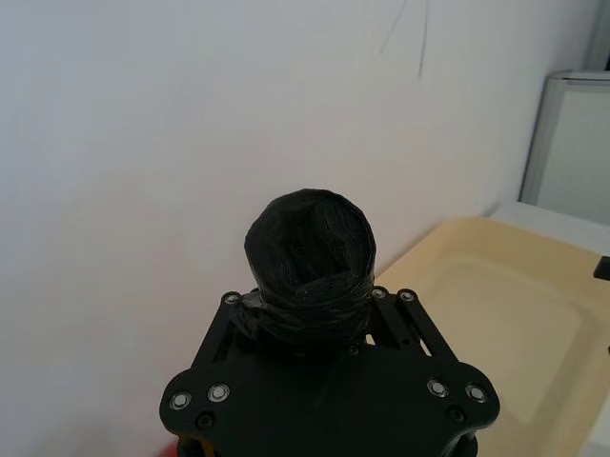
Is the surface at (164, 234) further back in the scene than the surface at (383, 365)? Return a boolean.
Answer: true
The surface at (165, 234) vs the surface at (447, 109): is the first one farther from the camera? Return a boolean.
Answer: false
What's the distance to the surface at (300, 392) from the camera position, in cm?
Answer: approximately 10.4 cm
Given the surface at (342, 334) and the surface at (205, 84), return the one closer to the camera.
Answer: the surface at (342, 334)
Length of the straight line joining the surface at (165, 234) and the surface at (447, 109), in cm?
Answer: approximately 40.6 cm
